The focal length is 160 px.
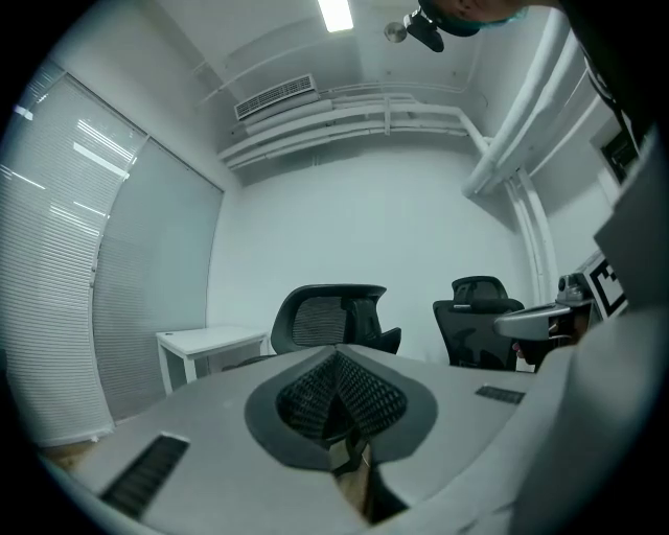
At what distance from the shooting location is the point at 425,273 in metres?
1.236

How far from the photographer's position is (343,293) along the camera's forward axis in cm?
33.9

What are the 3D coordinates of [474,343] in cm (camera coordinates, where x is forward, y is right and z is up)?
(59.1, 69.6, -39.2)

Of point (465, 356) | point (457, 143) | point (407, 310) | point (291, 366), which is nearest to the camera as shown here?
point (291, 366)

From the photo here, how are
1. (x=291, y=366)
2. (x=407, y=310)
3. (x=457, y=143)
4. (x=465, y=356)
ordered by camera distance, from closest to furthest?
(x=291, y=366)
(x=465, y=356)
(x=407, y=310)
(x=457, y=143)

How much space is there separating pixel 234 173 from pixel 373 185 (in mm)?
1785

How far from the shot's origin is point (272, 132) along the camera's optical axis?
4.227 ft

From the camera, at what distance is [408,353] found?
1133mm

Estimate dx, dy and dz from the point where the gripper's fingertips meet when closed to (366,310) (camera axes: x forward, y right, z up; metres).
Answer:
(0.219, 0.059, -0.045)

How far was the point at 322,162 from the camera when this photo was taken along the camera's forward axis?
1705 mm

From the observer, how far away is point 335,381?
0.279 feet

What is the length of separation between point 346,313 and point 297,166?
79.91 inches

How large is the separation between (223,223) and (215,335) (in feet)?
4.136

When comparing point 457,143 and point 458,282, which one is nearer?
point 458,282

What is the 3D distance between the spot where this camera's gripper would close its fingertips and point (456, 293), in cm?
84.3

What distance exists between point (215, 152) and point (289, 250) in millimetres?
1544

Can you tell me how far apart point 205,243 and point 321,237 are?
122.8cm

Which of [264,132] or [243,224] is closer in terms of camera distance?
[264,132]

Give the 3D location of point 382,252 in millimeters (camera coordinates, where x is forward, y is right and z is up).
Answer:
(1349, 411, 115)

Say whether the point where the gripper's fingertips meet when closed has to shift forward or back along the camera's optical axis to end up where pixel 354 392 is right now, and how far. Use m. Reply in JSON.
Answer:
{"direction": "back", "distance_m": 0.040}

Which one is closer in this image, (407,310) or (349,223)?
(407,310)

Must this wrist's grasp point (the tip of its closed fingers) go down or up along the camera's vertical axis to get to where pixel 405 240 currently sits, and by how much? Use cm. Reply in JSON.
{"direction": "up", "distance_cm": 27.3}

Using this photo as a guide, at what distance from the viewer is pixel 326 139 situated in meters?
1.438

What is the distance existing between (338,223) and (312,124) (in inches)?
42.38

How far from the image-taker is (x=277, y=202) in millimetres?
1707

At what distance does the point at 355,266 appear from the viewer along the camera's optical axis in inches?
53.91

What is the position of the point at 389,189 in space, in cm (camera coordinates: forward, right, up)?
(145.7, 54.6, 76.7)
